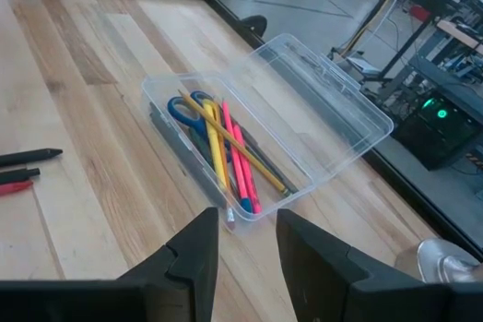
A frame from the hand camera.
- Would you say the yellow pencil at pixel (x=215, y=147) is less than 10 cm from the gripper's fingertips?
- no
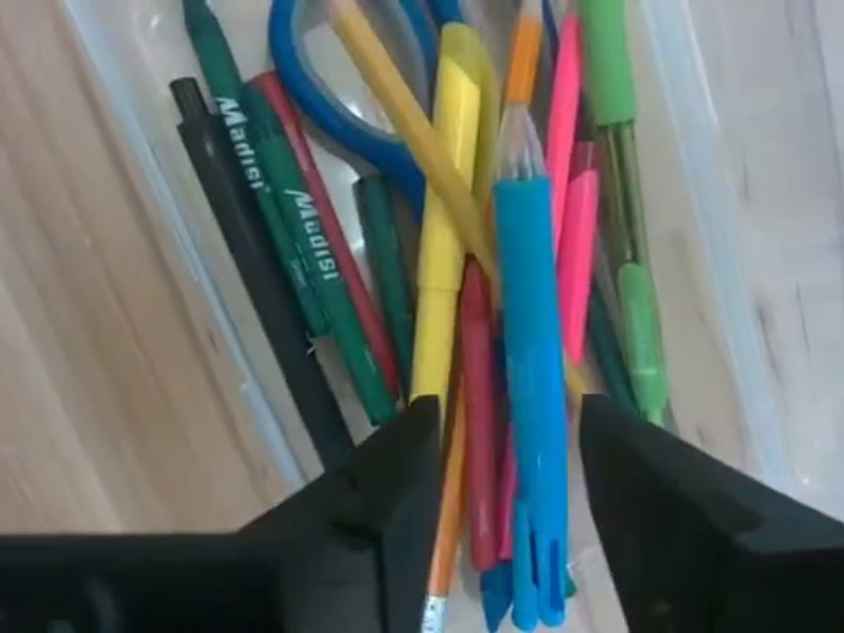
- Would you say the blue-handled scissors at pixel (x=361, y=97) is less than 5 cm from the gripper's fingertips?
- no
